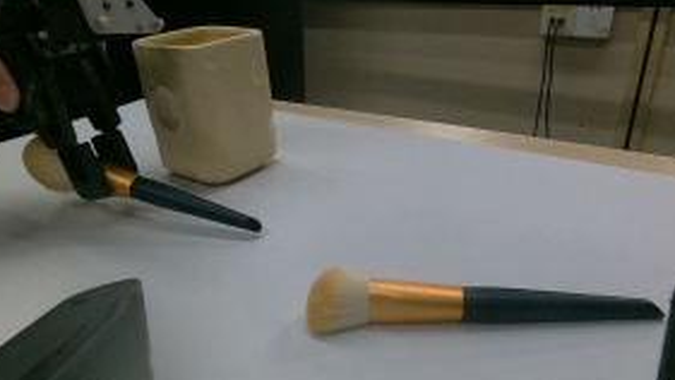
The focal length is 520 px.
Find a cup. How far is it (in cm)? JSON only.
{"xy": [207, 102], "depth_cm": 38.3}
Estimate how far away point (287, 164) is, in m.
0.454
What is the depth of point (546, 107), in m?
1.448
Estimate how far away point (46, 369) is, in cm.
6.3
